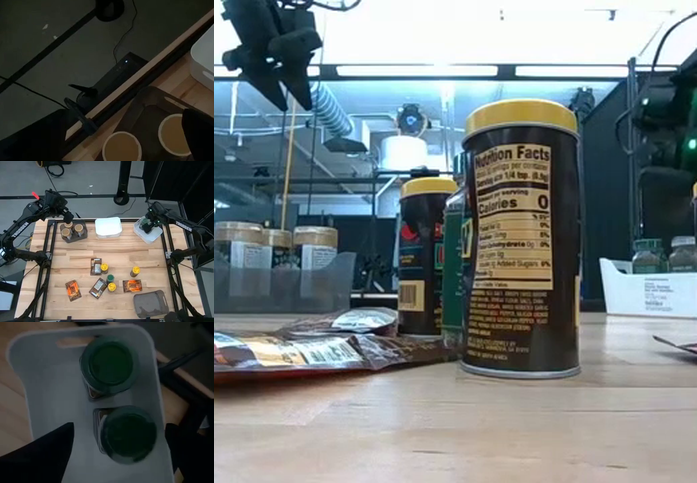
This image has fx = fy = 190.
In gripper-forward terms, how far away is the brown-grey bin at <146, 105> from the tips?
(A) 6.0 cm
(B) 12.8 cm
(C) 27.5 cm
C

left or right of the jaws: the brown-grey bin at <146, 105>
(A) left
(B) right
B

